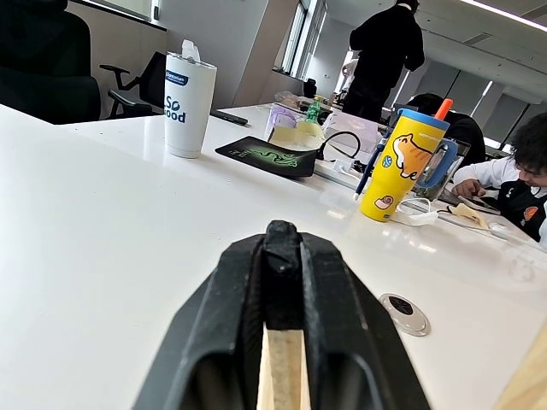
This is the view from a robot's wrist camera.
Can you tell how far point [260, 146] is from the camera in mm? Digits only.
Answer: 759
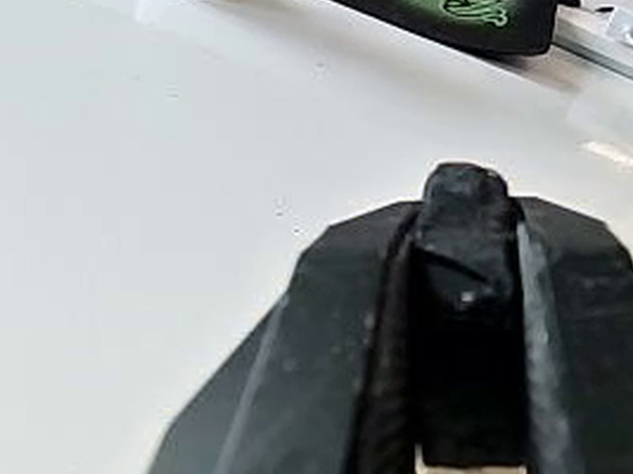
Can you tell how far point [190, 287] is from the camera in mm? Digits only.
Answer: 282
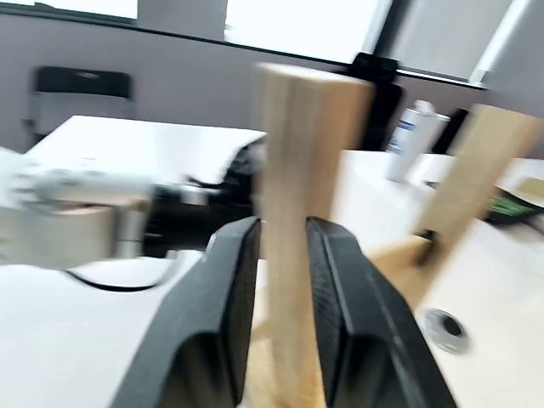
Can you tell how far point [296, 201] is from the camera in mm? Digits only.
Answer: 106
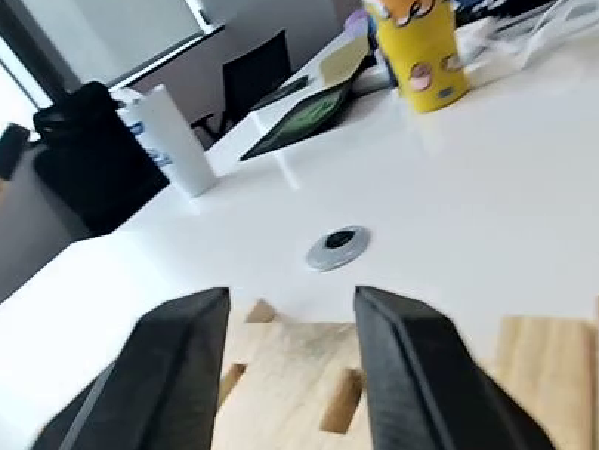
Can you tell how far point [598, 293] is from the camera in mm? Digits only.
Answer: 214
